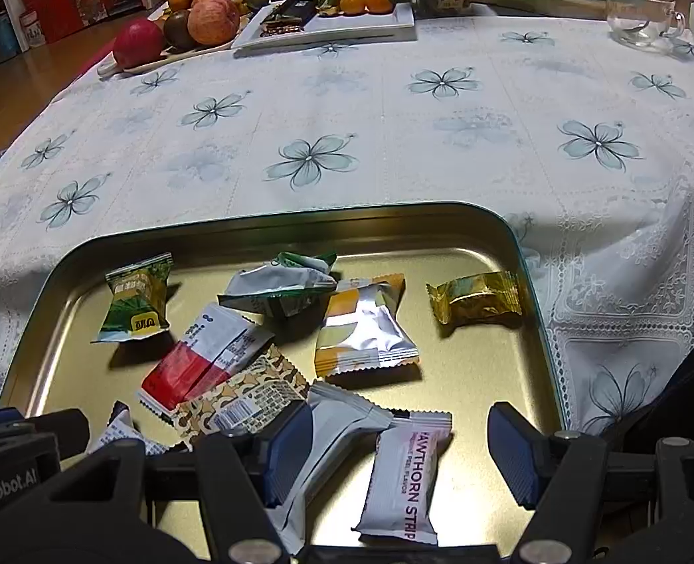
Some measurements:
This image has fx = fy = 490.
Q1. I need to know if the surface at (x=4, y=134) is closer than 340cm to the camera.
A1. Yes.

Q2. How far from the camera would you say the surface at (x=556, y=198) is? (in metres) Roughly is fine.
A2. 0.33

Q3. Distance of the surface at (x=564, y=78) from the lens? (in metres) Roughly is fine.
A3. 0.46

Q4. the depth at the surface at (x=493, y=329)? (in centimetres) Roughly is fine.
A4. 26

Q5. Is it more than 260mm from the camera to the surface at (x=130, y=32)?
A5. Yes.

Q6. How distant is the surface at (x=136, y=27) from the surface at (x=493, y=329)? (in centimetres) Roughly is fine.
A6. 68

